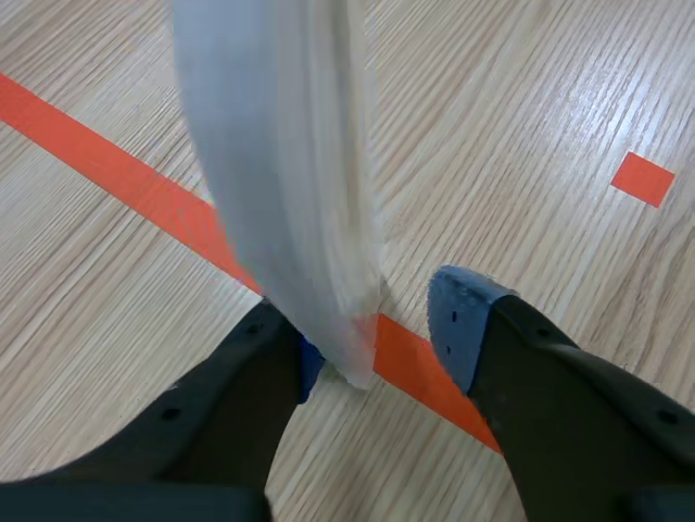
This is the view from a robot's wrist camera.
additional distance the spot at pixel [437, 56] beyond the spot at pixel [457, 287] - 8.1cm.
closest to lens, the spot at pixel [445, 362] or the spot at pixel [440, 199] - The spot at pixel [445, 362].
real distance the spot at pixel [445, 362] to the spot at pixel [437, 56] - 15.0cm.
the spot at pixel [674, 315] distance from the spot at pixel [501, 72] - 12.8cm.
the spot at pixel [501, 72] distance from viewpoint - 19.9cm.
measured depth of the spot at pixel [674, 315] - 15.4cm.
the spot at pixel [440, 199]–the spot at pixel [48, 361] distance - 16.9cm.
